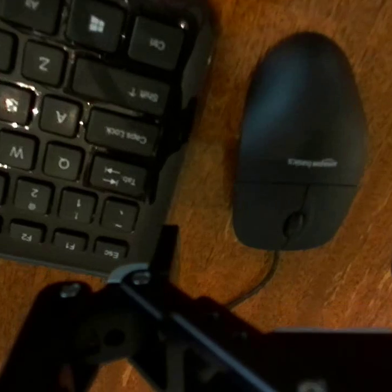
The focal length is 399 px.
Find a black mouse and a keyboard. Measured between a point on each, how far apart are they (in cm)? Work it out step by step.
Black mouse: at (299, 135), depth ≈ 16.8 cm
Keyboard: at (11, 135), depth ≈ 16.3 cm
Offset across the image ≈ 11.9 cm
Depth offset = 16.8 - 16.3 = 0.5 cm
Straight-line distance = sqrt(offset across the image^2 + depth offset^2) = sqrt(11.9^2 + 0.5^2) = 11.9 cm
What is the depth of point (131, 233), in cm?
18.8
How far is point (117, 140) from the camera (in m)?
0.169
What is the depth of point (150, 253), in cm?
19.4
